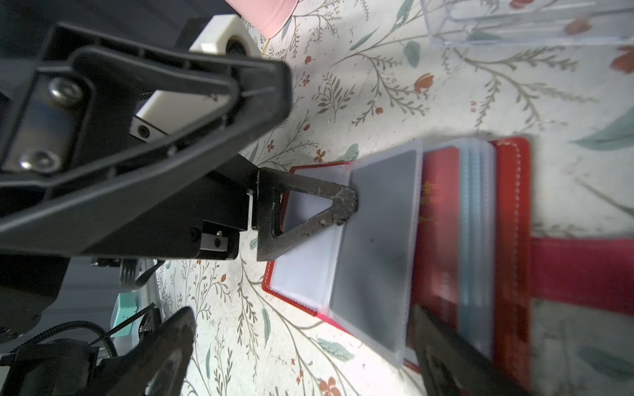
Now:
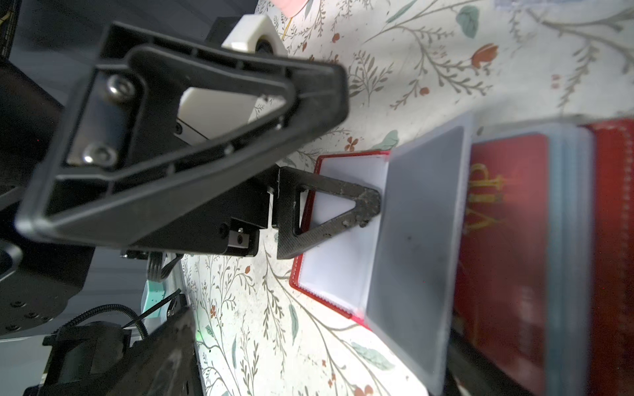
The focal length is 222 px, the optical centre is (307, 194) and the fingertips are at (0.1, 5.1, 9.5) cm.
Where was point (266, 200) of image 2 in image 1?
[245, 201]
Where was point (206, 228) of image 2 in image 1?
[176, 230]
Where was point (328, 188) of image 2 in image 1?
[306, 188]
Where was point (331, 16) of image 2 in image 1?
[304, 40]
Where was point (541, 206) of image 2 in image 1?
[454, 205]
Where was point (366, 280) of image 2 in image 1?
[330, 278]
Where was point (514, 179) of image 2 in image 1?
[436, 184]
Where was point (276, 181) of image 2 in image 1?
[255, 182]
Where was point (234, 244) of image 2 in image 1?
[210, 247]
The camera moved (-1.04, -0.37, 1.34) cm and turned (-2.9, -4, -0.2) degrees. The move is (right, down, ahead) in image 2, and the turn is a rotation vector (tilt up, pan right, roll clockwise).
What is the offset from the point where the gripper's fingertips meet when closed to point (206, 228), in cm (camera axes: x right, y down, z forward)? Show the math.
Same point in image 1: (176, 230)
Lens distortion: small
Without the rotation = (176, 230) rotated by (2.9, 4, 0.2) degrees = (197, 217)
Disparity in y = 217 - 228 = -11 px
Pixels from centre = 217 - 194 = 23 px
Depth = (focal length * move down - pixels from centre * move ahead) / disparity = (222 * (-0.37) - 23 * 1.34) / (-11) = (-82.14 - 30.82) / (-11) = -112.96 / (-11) = 10.3 cm
Right of the camera = (x - centre x) * depth / focal length = (206 - 307) * 10.3 / 222 = -4.7 cm
Down from the camera = (y - centre y) * depth / focal length = (228 - 194) * 10.3 / 222 = 1.6 cm
From the fingertips = (right, down, depth) - fingertips = (-4.7, 1.6, 10.3) - (0.1, 5.1, 9.5) = (-4.8, -3.5, 0.8) cm
Between the fingers? no
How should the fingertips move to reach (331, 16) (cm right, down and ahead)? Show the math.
Same point in image 1: (304, 40)
Lens distortion: small
Without the rotation = (304, 40) rotated by (2.9, 4, 0.2) degrees = (320, 22)
Disparity in x = 320 - 331 = -11 px
Pixels from centre = 320 - 307 = 13 px
Depth = (focal length * move right - pixels from centre * move ahead) / disparity = (222 * (-1.04) - 13 * 1.34) / (-11) = (-230.88 - 17.42) / (-11) = -248.3 / (-11) = 22.6 cm
Right of the camera ≈ 2.5 cm
Down from the camera ≈ -17.0 cm
From the fingertips = (right, down, depth) - fingertips = (2.5, -17.0, 22.6) - (0.1, 5.1, 9.5) = (2.4, -22.1, 13.1) cm
Between the fingers? no
